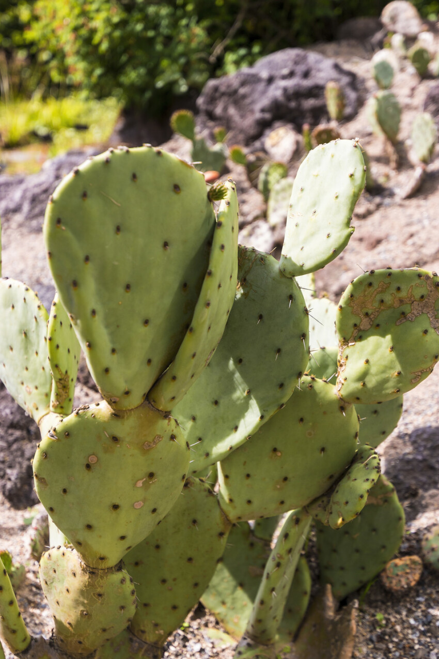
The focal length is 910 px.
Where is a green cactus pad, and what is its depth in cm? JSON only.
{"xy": [129, 261], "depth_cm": 108.3}
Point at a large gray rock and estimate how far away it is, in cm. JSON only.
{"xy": [273, 94], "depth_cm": 273.5}
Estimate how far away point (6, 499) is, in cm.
164.4
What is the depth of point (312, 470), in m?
1.269
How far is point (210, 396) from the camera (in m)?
1.243
